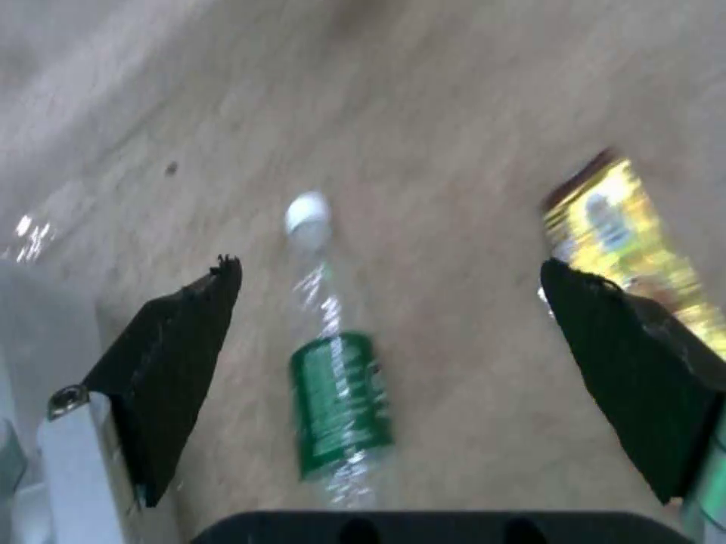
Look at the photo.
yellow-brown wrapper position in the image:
[628, 234]
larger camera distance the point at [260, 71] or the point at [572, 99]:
The point at [260, 71]
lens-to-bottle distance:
21 centimeters
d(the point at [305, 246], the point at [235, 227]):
8 centimeters
